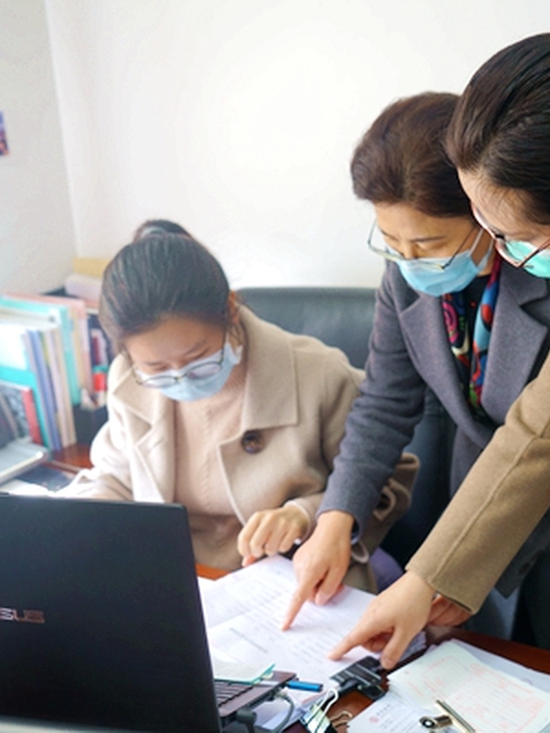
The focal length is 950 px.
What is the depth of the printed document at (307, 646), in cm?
125.5
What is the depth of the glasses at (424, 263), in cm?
127.8
